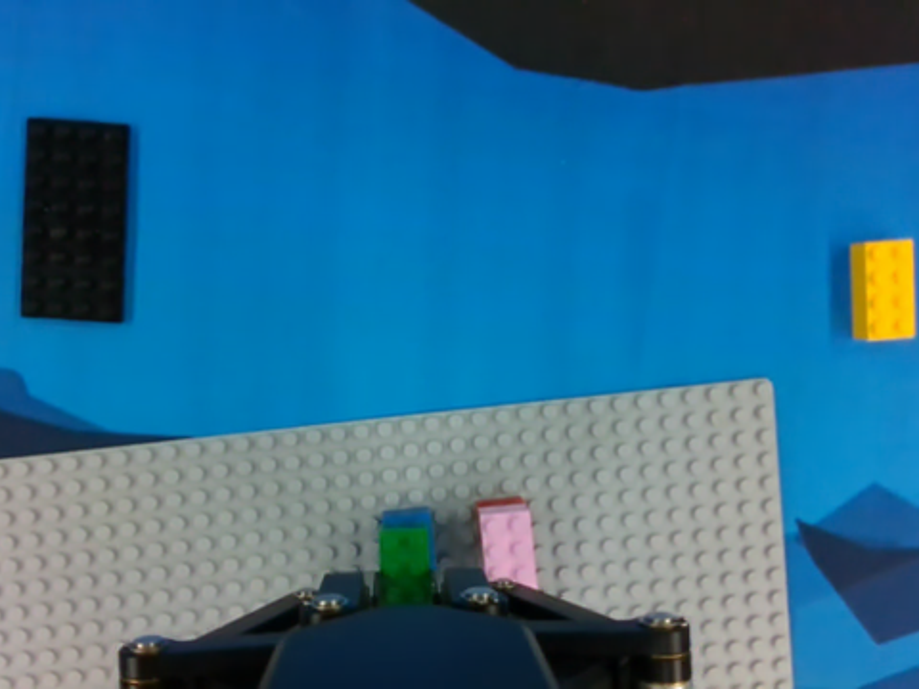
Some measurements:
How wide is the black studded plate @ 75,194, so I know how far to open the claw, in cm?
3.2 cm.
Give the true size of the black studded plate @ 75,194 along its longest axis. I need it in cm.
6.4 cm.
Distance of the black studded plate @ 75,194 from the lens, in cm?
28.2 cm.
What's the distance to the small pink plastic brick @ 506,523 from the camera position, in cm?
27.8 cm.
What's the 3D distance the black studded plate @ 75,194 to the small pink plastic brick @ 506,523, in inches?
6.9 in.
